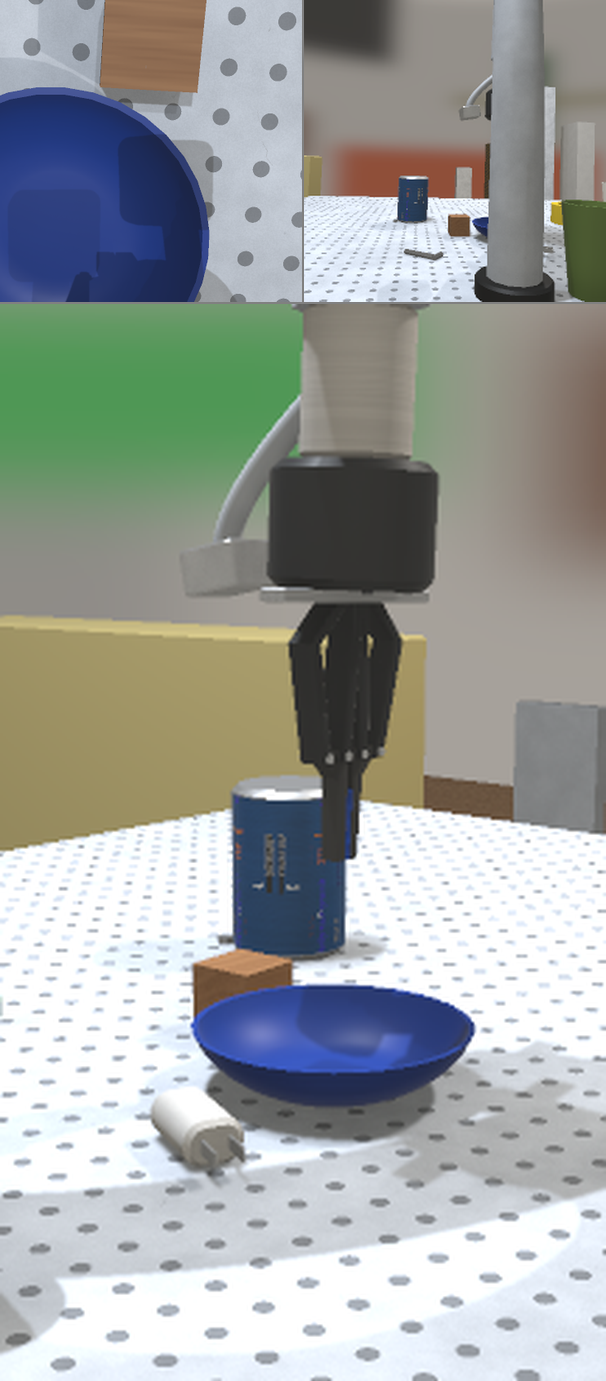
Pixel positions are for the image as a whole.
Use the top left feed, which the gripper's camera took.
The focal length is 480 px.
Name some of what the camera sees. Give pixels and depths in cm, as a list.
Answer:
- bowl (51, 224): 23.6 cm
- block (152, 38): 19.3 cm

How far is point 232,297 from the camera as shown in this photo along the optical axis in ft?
0.843

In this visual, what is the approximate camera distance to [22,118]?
21.4cm

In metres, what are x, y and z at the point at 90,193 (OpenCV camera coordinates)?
(-0.030, 0.021, 0.236)

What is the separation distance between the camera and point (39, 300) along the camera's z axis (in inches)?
9.46

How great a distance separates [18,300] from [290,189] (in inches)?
5.80

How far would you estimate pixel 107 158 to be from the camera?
0.232 m

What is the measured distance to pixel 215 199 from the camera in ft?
0.812

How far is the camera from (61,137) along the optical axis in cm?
22.7

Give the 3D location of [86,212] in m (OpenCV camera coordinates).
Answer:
(-0.032, 0.031, 0.237)

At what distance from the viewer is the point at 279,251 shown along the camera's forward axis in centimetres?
25.5

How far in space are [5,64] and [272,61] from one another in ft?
0.415

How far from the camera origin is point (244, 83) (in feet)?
0.786
